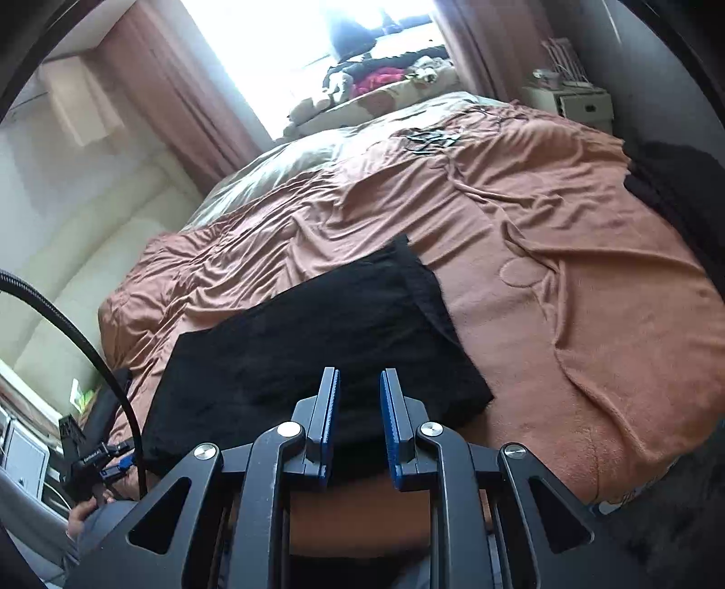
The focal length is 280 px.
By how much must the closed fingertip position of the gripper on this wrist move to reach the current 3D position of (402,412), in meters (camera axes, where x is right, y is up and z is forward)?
(0.013, 0.002, -0.043)

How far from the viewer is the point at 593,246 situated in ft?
0.75

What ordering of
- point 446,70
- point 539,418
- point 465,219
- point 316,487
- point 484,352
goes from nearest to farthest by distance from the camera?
point 316,487 < point 539,418 < point 484,352 < point 465,219 < point 446,70

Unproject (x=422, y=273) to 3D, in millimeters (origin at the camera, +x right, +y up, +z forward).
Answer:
(73, 34, 318)

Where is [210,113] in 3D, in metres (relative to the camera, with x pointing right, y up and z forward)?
(-0.820, 1.059, 1.193)

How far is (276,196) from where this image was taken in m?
0.89

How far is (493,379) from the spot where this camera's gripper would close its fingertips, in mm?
122

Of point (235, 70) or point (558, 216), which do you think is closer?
point (558, 216)

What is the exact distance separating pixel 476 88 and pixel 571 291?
1.50m

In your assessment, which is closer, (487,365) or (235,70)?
(487,365)

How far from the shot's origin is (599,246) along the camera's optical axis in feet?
0.73

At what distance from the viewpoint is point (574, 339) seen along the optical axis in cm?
17.6

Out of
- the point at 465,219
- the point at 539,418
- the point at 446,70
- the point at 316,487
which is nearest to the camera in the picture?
the point at 316,487

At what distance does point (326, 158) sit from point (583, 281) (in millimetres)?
946

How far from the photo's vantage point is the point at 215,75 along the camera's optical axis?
3.516 ft

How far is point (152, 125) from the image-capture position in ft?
3.81

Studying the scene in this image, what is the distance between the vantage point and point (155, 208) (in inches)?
46.49

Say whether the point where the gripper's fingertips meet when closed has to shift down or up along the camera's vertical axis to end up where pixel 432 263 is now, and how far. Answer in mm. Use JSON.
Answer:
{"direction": "up", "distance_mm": 83}

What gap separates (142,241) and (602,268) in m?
1.52

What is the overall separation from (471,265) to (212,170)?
169.5 centimetres

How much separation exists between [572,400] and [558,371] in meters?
0.03

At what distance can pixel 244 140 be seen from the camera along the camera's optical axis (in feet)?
4.43

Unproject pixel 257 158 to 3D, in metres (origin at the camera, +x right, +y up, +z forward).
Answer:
(-0.528, 0.763, 1.318)

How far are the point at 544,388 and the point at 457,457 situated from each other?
5.89 inches

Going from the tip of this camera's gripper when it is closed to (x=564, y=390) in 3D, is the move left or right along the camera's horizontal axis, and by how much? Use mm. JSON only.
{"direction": "right", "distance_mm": 145}

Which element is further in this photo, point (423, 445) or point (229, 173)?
point (229, 173)

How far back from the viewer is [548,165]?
0.36 meters
